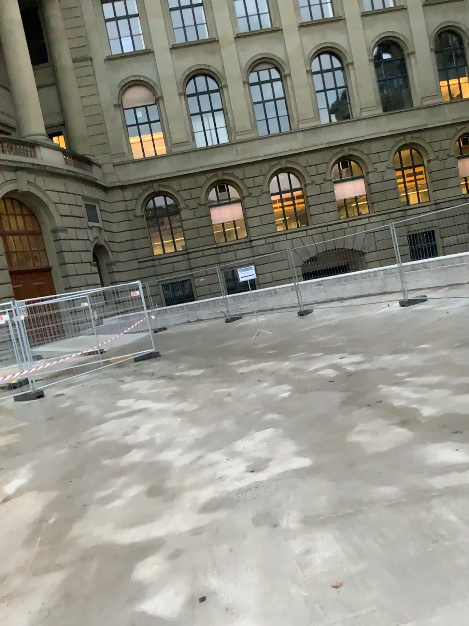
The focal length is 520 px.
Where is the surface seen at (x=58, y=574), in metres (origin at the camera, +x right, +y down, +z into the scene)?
(-0.98, 1.51, 2.92)

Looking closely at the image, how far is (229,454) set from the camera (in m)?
4.37

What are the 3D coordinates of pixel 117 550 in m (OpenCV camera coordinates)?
(-0.68, 1.43, 3.05)

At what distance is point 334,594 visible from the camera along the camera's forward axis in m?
2.21

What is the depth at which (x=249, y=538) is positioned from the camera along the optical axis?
2.85 meters

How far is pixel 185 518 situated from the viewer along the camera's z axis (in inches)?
129

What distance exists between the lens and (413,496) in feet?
9.69

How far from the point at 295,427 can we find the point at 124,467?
157cm

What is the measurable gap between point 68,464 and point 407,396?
131 inches

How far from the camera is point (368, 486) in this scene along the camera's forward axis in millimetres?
3201

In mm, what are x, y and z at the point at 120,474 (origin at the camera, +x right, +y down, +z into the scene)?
(-965, 1427, 4402)

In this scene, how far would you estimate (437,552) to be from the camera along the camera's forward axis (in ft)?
7.81

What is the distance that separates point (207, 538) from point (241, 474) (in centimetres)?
93

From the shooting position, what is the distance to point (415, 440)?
381 cm

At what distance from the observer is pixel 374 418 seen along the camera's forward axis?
14.9 feet
